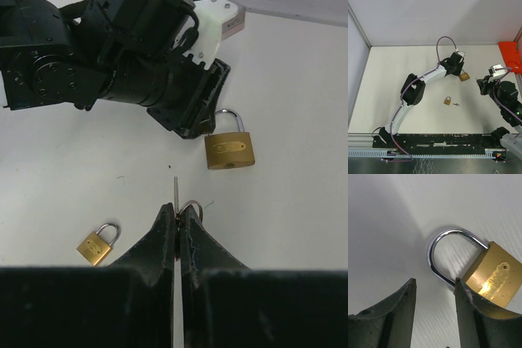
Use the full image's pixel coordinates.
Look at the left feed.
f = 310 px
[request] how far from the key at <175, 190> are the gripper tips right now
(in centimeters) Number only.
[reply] 29.3
